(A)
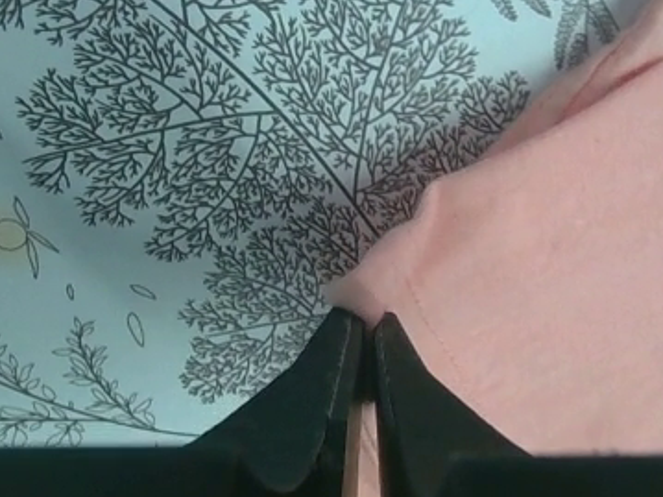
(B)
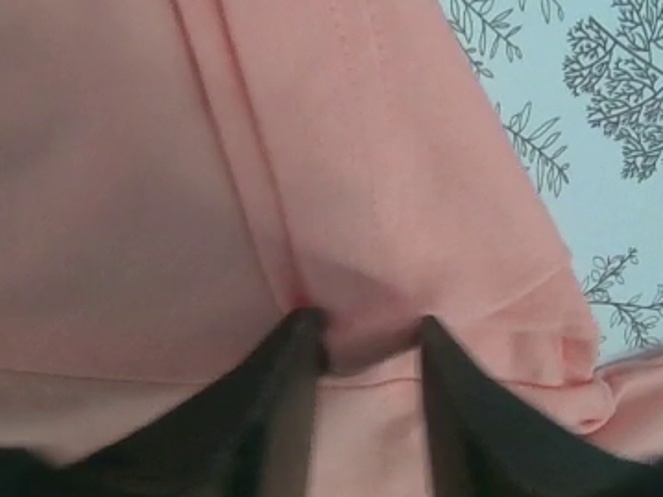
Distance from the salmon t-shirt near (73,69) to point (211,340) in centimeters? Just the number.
5.8

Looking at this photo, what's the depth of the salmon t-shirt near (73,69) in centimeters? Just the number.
12.3

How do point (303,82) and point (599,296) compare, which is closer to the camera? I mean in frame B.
point (303,82)

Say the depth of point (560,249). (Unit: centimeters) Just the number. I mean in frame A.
17.0

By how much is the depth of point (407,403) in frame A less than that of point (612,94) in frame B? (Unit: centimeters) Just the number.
7.1

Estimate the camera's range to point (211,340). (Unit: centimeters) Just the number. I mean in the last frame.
14.9

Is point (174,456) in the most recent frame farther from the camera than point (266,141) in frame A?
No.

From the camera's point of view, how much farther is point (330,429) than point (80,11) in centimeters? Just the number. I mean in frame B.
4.6

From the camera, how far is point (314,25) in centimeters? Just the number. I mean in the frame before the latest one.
13.6

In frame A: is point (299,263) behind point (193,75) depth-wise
Yes.

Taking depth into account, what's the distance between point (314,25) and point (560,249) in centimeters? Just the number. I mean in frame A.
7.9

